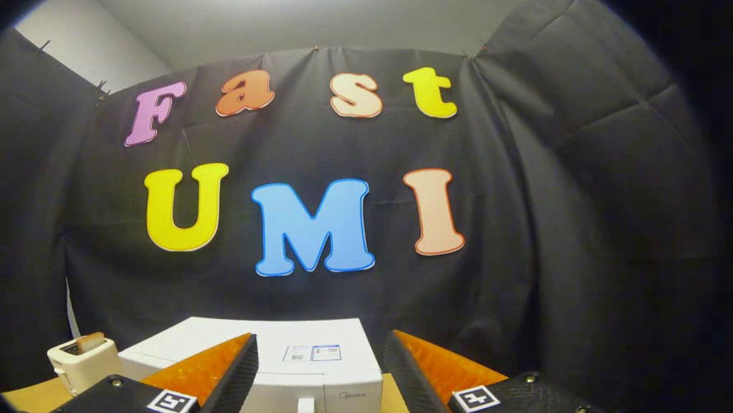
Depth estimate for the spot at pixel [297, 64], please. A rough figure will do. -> Roughly 0.90 m
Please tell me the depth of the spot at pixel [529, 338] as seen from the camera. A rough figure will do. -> Roughly 0.59 m
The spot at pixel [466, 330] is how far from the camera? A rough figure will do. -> Roughly 0.70 m
